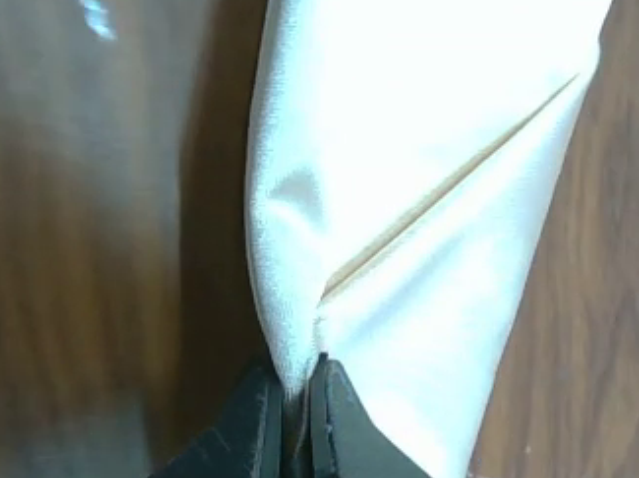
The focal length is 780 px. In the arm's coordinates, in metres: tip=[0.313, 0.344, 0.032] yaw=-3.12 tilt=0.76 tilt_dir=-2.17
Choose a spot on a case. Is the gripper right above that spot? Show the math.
Case: pixel (445, 32)
Where the gripper would land: (255, 344)
Offset right in the image ≈ 0.041 m
Offset up in the image ≈ 0.063 m
Image right, in the arm's axes = (cos(yaw), sin(yaw)) = (cos(-3.12), sin(-3.12)) = (-1.000, -0.022)
Image up, in the arm's axes = (-sin(yaw), cos(yaw)) = (0.022, -1.000)
Move = offset right × image right + offset up × image up = 0.041 × (-1.000, -0.022) + 0.063 × (0.022, -1.000) = (-0.040, -0.064) m
Goal = tip + move = (0.313, 0.344) + (-0.040, -0.064) = (0.273, 0.280) m
Length of the move = √((-0.040)² + (-0.064)²) = 0.075 m
Lined up (within 0.02 m)? 0.075 ≥ 0.02, so no
